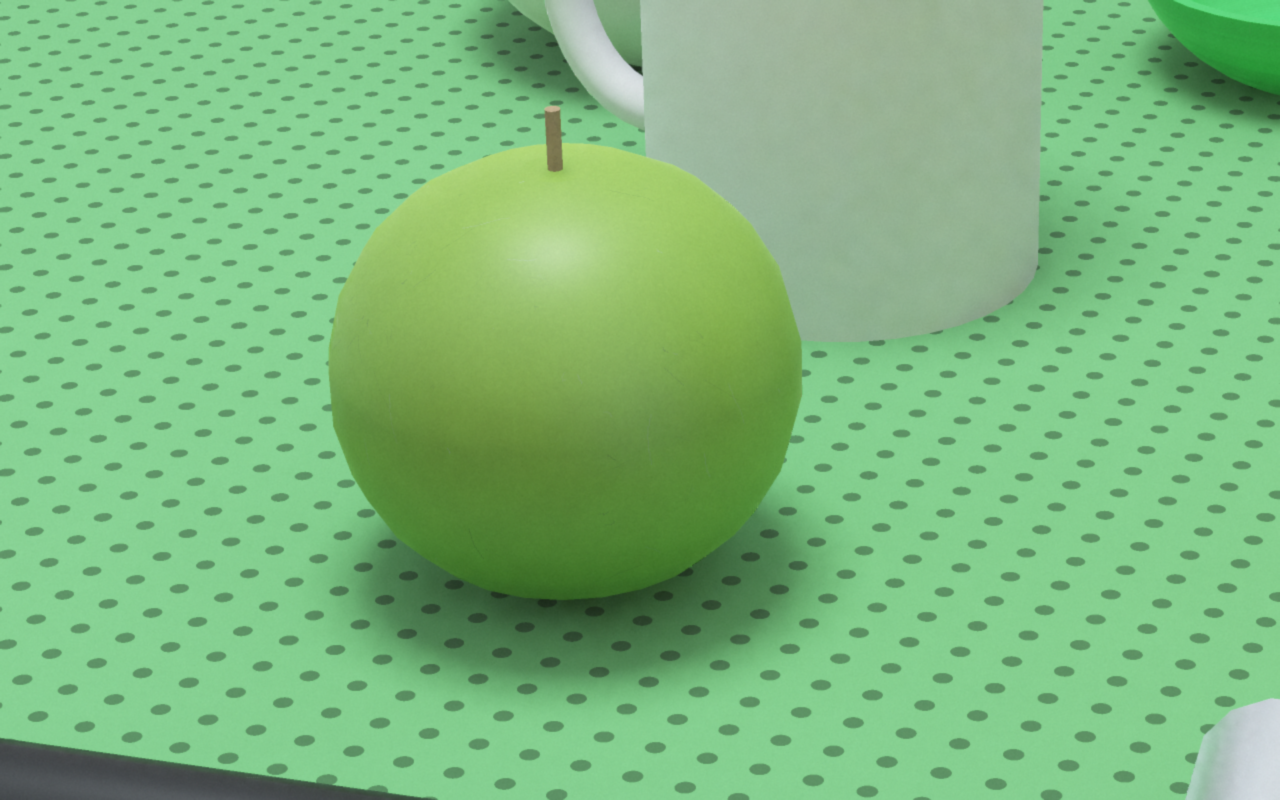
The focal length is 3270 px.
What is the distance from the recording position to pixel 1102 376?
0.61m

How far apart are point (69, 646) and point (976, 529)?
0.502ft

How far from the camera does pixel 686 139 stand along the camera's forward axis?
62.2 cm

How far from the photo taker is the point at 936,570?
54.4cm

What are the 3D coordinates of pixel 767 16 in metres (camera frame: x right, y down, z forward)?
(0.023, -0.070, 0.598)

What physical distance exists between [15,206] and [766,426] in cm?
24.3

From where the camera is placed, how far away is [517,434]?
49.9 centimetres

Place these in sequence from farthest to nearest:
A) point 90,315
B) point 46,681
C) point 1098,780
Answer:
point 90,315, point 46,681, point 1098,780

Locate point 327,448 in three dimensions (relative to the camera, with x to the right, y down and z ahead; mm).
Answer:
(-57, 9, 592)

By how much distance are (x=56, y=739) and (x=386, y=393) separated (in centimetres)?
7.4

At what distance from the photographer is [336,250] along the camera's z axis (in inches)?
26.43

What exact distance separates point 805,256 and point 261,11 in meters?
0.23

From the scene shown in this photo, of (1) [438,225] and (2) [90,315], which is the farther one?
(2) [90,315]

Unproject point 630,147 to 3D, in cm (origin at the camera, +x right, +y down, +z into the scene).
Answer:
(-0.2, -5.5, 71.6)

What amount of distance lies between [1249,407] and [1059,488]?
0.05m

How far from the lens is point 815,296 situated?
0.62 metres

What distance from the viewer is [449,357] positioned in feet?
1.64

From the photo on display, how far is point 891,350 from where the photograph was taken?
24.40 inches

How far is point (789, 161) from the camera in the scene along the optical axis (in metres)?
0.61

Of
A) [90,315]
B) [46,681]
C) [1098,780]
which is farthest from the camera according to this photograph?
[90,315]

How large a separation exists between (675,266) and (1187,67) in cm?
27.6

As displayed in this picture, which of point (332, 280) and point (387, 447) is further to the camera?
point (332, 280)
